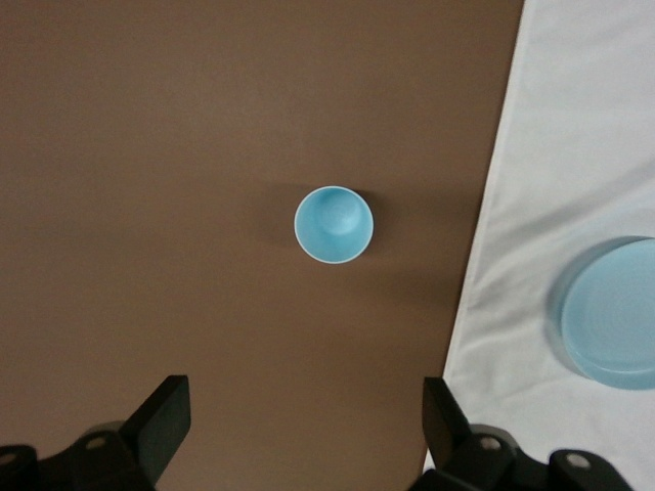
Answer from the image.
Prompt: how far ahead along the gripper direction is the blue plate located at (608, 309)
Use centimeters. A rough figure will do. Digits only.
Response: 30

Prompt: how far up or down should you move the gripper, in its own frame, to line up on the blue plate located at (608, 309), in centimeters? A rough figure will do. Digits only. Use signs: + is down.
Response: 3

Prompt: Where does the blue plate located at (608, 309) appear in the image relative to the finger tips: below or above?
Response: above

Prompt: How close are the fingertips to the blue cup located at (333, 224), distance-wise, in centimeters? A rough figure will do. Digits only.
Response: 31

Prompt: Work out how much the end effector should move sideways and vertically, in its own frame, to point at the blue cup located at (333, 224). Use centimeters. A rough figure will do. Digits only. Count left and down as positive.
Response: (-1, -7)

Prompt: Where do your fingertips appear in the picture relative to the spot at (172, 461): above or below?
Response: above

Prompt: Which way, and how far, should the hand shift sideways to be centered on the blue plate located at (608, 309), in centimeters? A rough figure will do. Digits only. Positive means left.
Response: -34

